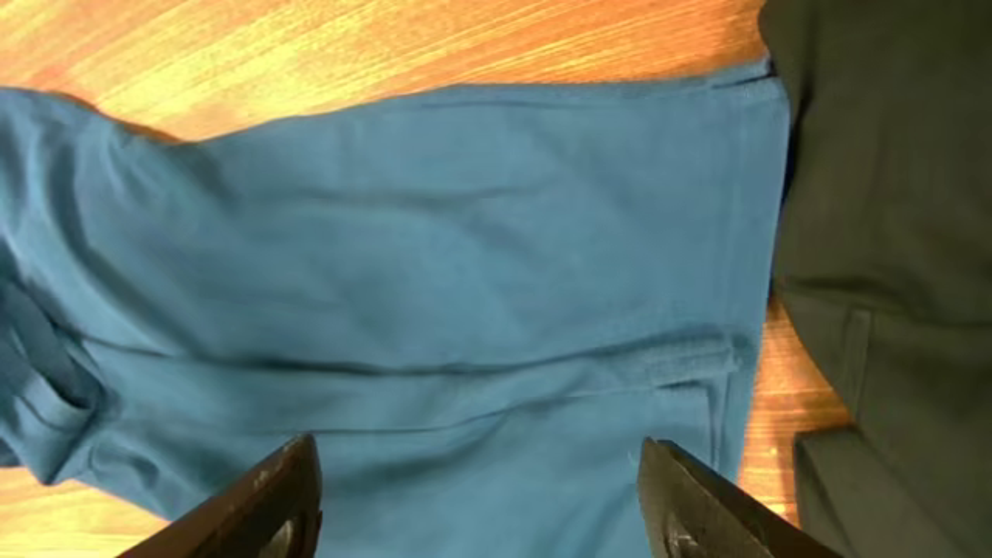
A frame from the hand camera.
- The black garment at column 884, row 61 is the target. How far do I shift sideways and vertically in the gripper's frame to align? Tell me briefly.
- The gripper should go 16.2 cm right and 6.7 cm up.
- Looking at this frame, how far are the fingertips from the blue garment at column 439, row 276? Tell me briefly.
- Approximately 22.3 cm.
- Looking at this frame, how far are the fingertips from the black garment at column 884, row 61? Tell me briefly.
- Approximately 23.3 cm.
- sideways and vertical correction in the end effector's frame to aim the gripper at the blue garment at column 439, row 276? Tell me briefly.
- Shift 3.4 cm left and 5.8 cm down.
